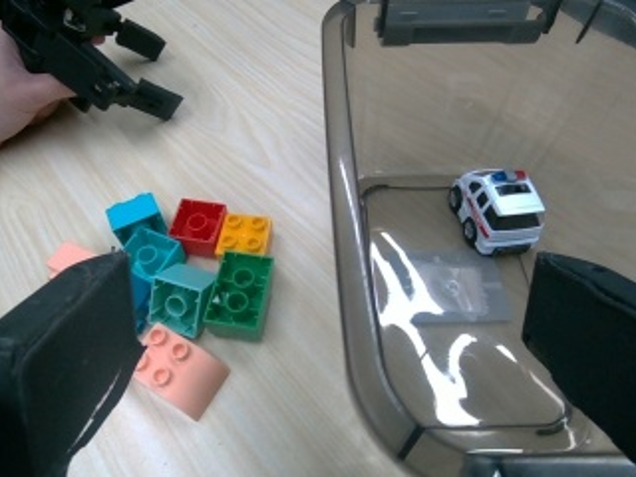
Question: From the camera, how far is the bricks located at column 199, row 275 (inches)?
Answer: About 10.2 in.

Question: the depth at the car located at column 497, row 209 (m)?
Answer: About 0.265 m.

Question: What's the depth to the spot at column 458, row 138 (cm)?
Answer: About 31.3 cm.

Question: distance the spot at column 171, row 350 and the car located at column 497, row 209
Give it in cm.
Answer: About 20.5 cm.

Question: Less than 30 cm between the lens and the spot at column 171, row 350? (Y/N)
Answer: Y.

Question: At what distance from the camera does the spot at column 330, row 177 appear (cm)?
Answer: About 16.3 cm.

